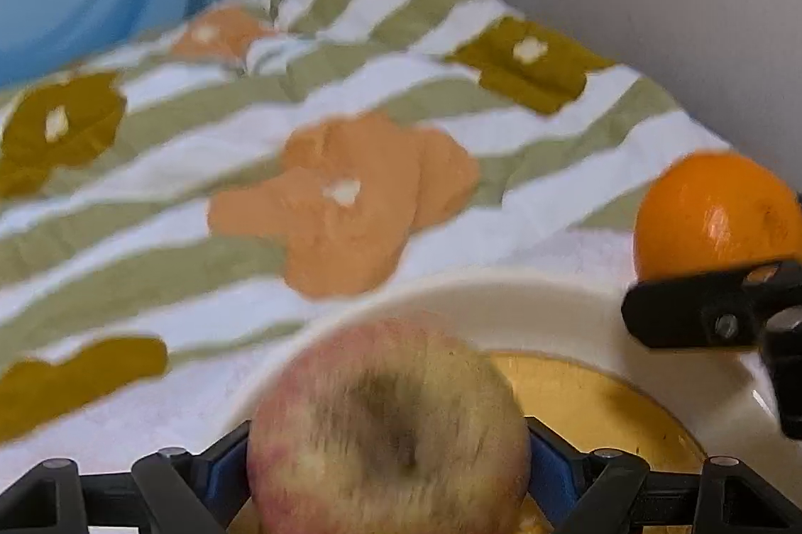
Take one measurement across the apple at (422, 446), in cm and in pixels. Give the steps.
True size ~ 6.3 cm
Opposite edges: (248, 446), (529, 446)
Apparent size = 529 - 248 = 281 px
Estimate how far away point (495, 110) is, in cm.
59.5
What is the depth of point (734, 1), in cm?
57.7
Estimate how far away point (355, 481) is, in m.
0.104
